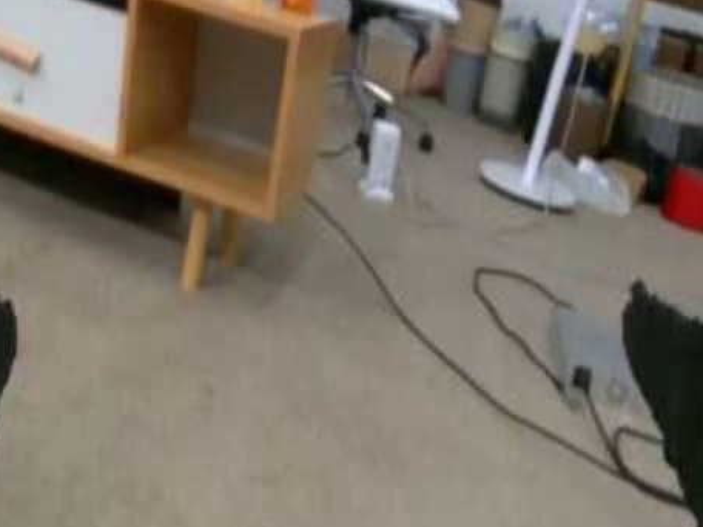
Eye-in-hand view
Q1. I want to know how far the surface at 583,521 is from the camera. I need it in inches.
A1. Roughly 42.7 inches from the viewpoint.

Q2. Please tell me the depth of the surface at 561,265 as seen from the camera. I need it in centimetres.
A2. That's 209.2 centimetres.

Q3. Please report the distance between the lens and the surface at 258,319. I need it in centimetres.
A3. Its depth is about 132.9 centimetres.

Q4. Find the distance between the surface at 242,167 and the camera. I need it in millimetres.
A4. Estimated at 1428 millimetres.

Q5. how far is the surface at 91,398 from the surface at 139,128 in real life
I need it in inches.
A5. roughly 19.1 inches

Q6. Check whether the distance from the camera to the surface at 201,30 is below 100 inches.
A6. yes

